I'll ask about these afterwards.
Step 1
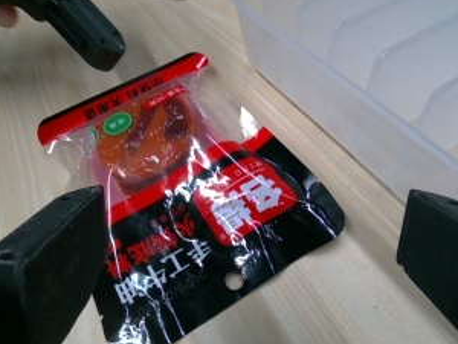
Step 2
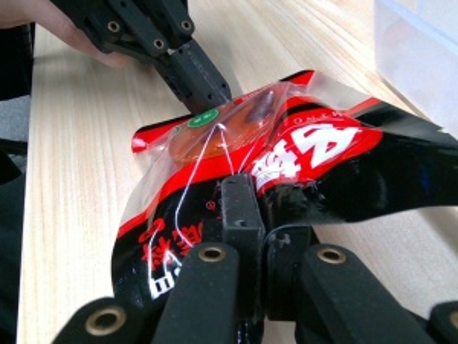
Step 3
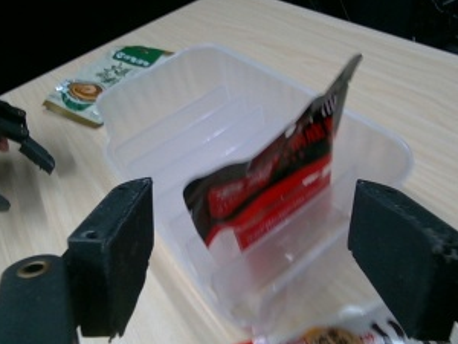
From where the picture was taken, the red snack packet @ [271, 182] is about 188 millimeters away.
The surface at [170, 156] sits 304 millimeters from the camera.
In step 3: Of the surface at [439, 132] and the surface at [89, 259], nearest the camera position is the surface at [89, 259].
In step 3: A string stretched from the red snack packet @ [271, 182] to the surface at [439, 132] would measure 226 millimeters.
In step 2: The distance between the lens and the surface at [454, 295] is 119 millimeters.
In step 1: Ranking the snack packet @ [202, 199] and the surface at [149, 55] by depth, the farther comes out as the surface at [149, 55].
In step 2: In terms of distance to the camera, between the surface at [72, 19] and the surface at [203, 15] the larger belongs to the surface at [203, 15].
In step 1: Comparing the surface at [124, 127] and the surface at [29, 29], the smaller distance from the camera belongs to the surface at [124, 127].
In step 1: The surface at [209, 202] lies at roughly 160 millimeters from the camera.
